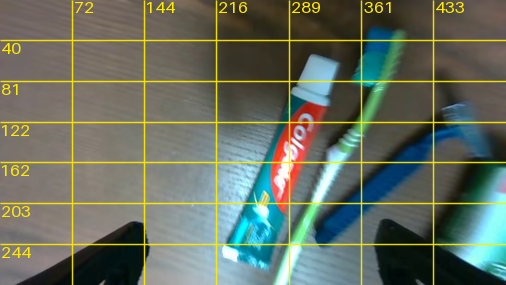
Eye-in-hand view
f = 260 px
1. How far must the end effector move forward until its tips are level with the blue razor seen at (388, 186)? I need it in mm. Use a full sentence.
Counting only the direction the gripper points, the blue razor seen at (388, 186) is ahead of the jaw tips by 60 mm.
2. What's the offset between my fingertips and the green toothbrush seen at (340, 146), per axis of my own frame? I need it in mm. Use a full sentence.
I can touch the green toothbrush seen at (340, 146) with my fingertips by moving 54 mm to the right, 0 mm up and 71 mm forward.
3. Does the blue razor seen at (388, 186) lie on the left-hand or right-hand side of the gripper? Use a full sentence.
Measured against the claw, the blue razor seen at (388, 186) lies right.
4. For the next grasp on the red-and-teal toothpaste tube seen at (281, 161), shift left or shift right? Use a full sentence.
With respect to the fingers, the red-and-teal toothpaste tube seen at (281, 161) is located on the right.
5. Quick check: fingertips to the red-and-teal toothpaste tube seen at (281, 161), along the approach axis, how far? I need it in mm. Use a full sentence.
Looking down the gripper's axis, the fingertips are behind the red-and-teal toothpaste tube seen at (281, 161) by 58 mm.
